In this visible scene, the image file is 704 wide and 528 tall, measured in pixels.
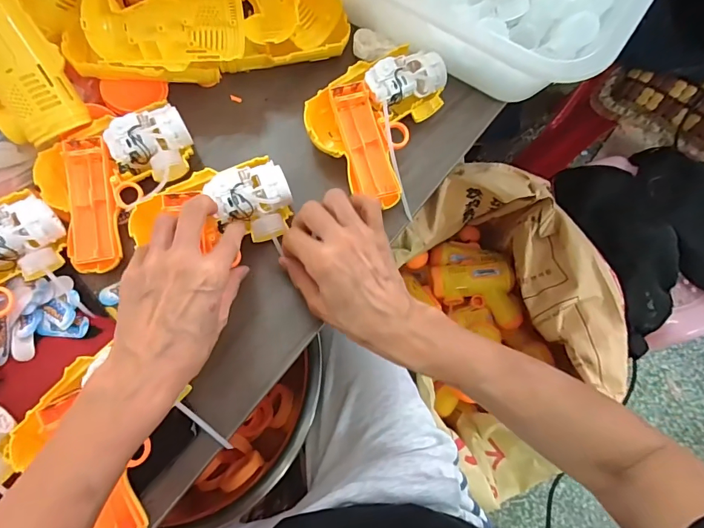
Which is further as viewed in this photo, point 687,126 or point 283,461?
point 687,126

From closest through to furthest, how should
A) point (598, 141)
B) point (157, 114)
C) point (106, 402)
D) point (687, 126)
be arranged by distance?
point (106, 402) → point (157, 114) → point (687, 126) → point (598, 141)

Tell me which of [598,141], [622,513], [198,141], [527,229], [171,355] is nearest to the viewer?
[171,355]

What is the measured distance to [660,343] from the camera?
70.3 centimetres

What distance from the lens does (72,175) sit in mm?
357

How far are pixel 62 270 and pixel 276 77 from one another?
27.2 cm

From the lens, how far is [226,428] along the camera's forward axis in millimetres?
330

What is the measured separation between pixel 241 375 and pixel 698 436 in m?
1.139

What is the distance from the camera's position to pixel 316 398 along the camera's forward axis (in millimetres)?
514

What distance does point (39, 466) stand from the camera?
21.8cm

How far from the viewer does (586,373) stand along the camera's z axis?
0.575m

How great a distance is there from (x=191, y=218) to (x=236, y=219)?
63 millimetres

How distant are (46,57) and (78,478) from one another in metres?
0.333

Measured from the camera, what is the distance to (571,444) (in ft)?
1.022

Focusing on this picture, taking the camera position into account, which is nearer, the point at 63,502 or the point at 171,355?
the point at 63,502

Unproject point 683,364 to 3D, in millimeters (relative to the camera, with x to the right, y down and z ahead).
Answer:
(786, 240, 1060)

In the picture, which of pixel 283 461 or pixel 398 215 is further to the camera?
pixel 283 461

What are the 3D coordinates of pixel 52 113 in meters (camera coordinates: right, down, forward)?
(-0.255, -0.128, 0.347)

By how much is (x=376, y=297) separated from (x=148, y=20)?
317 mm

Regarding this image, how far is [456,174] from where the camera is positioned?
628 millimetres

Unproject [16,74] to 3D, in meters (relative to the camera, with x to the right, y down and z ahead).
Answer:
(-0.272, -0.153, 0.328)

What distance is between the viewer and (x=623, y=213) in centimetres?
64.4

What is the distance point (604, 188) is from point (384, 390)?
1.478 ft
